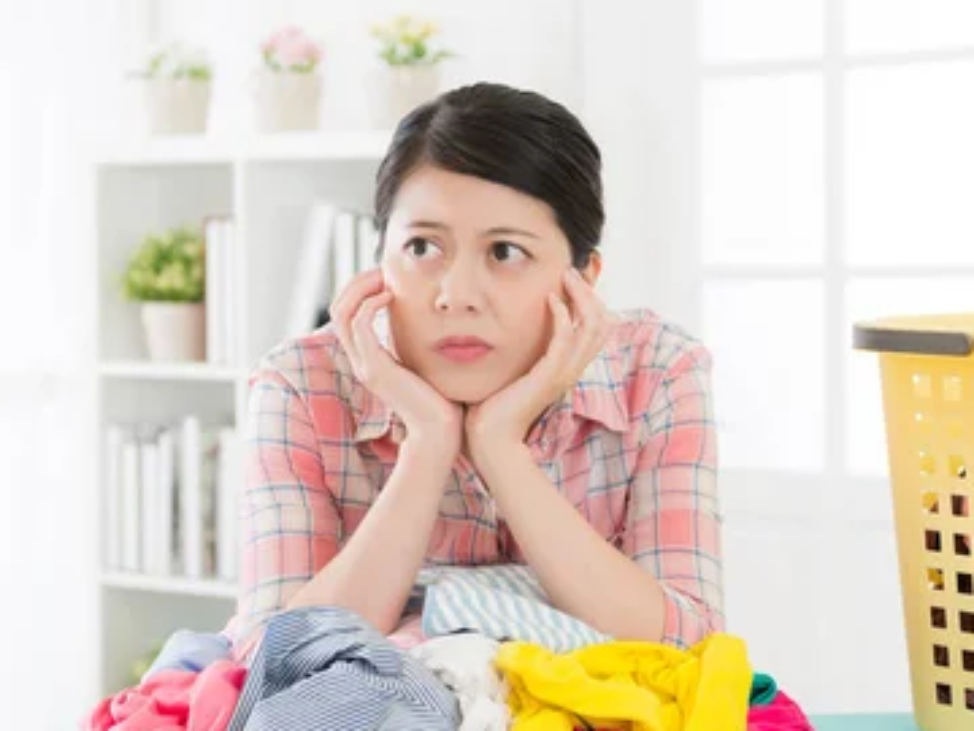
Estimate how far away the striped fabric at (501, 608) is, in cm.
134.1
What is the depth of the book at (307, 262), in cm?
339.3
